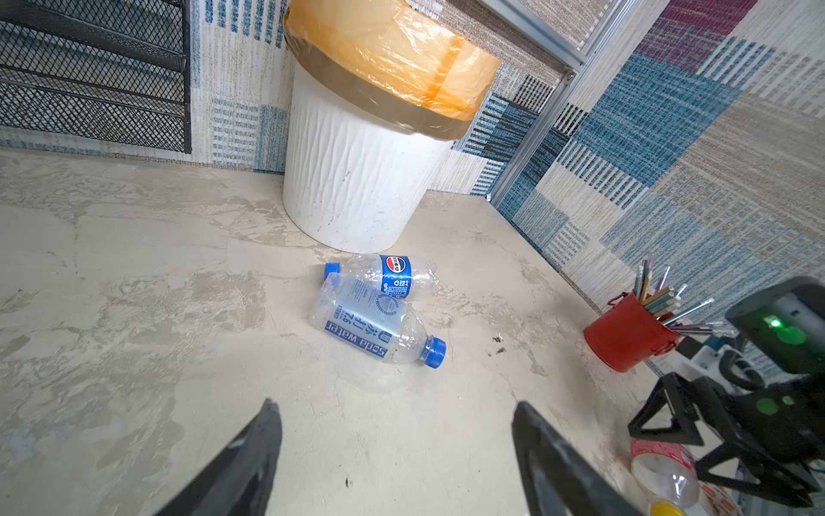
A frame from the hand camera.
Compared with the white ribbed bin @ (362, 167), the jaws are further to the right in the image.
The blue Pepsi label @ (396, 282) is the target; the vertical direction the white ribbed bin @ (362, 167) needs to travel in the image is down.
